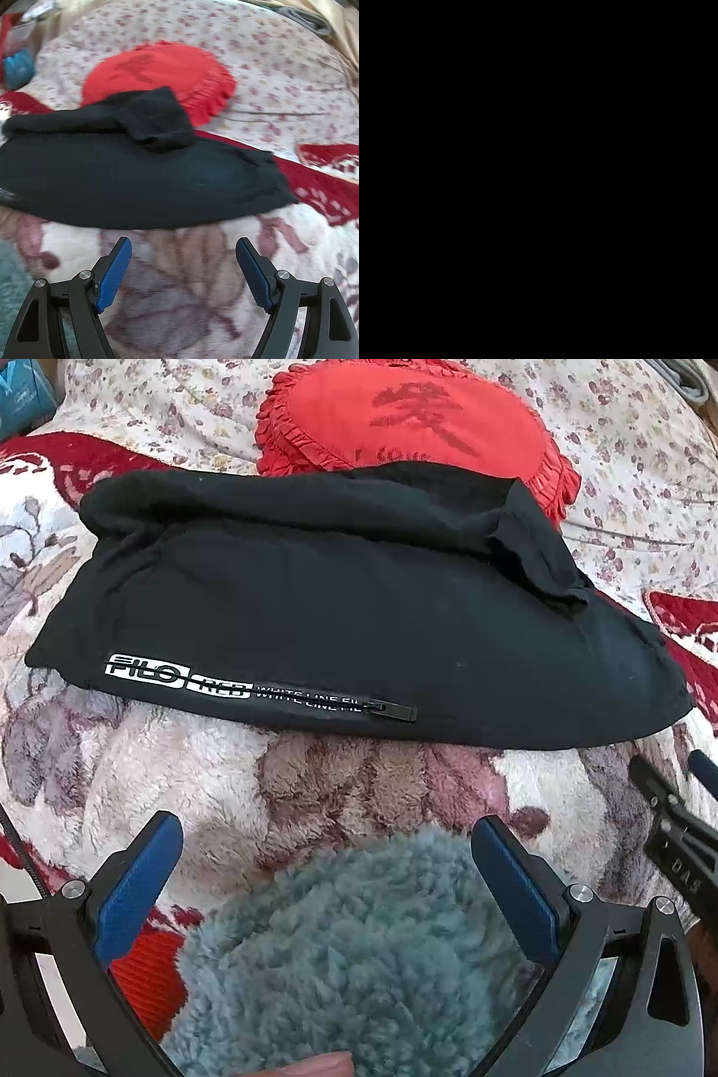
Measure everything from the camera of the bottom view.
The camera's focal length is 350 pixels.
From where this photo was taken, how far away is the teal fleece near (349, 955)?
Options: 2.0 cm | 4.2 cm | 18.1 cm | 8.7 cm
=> 8.7 cm
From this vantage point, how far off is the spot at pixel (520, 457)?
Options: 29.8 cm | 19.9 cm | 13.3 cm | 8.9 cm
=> 29.8 cm
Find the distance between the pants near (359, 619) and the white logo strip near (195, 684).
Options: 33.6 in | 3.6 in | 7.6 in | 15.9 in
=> 3.6 in
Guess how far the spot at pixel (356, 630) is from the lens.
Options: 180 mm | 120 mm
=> 180 mm
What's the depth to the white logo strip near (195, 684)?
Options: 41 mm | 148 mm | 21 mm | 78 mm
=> 148 mm
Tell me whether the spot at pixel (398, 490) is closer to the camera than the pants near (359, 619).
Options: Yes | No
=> No
